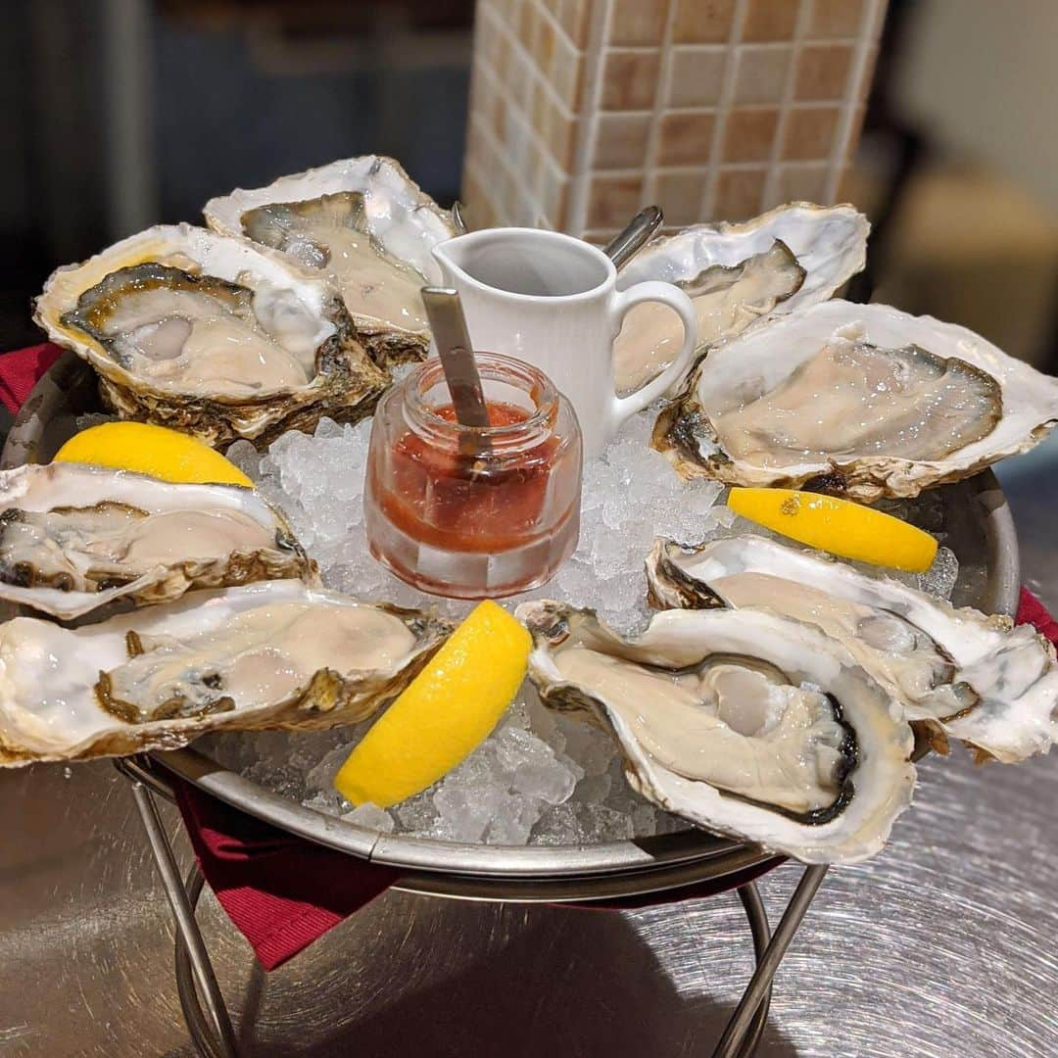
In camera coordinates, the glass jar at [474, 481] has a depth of 58 cm.
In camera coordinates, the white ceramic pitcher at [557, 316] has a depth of 60 cm.
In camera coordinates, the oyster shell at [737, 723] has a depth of 55 cm.
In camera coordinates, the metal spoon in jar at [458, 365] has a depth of 57 cm.
